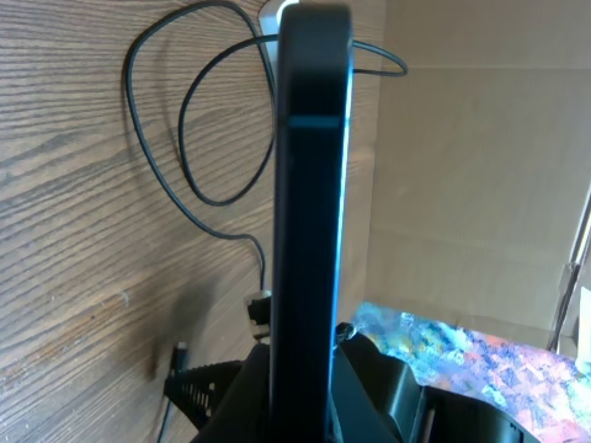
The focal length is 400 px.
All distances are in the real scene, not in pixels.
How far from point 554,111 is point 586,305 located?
0.413 metres

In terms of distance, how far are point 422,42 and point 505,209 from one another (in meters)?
0.390

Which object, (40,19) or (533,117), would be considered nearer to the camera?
(40,19)

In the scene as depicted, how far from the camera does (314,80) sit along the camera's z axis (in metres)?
0.052

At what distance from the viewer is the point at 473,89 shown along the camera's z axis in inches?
32.03

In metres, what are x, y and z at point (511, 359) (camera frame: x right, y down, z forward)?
(0.514, 0.330, 0.965)

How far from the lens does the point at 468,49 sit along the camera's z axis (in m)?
0.796

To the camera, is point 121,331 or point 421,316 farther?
point 421,316

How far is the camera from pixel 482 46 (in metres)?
0.784

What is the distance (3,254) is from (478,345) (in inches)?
40.21

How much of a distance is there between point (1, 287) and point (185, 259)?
0.547ft

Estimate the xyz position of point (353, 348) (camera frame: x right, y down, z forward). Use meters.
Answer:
(0.038, 0.084, 0.266)

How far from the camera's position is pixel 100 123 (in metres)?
0.278

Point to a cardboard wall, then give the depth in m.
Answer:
(477, 160), 0.853 m

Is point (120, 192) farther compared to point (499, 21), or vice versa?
point (499, 21)

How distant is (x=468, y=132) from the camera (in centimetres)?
84.3

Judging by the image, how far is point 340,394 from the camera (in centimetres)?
7.1

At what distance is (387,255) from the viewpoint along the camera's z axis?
1.014 meters
